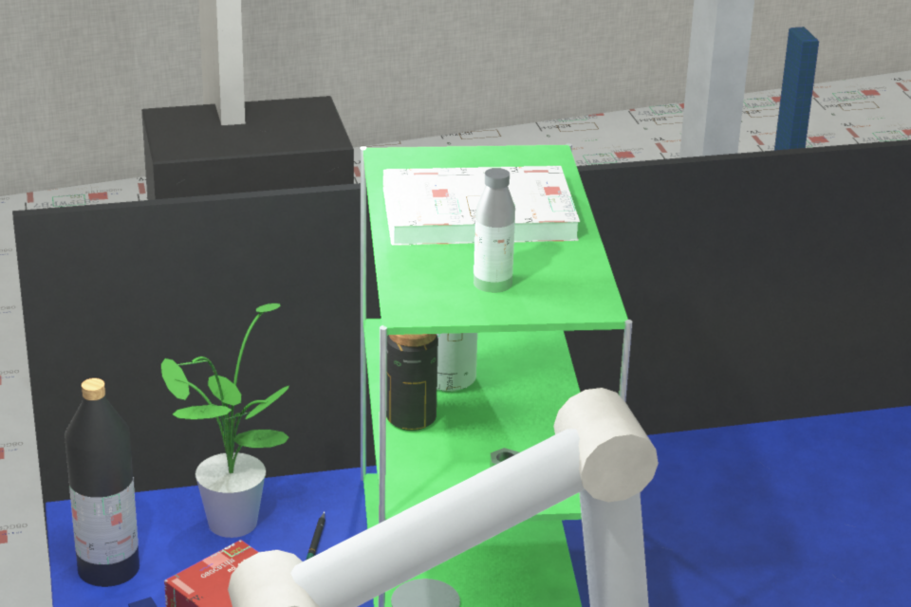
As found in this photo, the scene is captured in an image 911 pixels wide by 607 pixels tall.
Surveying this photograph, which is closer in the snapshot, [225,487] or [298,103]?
[225,487]

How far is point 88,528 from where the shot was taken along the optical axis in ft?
8.458

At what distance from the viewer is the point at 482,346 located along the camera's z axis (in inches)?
105.00

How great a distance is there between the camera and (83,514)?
8.430 ft

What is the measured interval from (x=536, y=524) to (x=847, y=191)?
2.919 feet

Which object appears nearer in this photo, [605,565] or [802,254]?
[605,565]

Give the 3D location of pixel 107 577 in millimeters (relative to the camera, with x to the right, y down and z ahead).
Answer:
(-490, 386, 2618)

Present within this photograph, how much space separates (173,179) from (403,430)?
134.1cm

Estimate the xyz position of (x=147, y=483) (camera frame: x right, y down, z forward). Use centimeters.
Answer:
(-52.8, 30.8, 318.6)

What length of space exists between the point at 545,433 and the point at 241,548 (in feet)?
1.516

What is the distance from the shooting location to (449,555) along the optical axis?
202.9 centimetres

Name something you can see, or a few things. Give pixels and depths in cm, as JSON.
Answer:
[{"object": "jar", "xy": [412, 380], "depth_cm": 242.9}, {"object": "pen", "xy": [316, 537], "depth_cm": 272.1}]

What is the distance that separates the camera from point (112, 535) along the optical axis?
2.585 m

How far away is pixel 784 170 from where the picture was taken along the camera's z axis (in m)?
3.166

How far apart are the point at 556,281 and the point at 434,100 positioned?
11.691 ft

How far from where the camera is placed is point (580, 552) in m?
2.722

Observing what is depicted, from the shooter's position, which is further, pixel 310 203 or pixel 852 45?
pixel 852 45

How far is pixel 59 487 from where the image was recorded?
3.149m
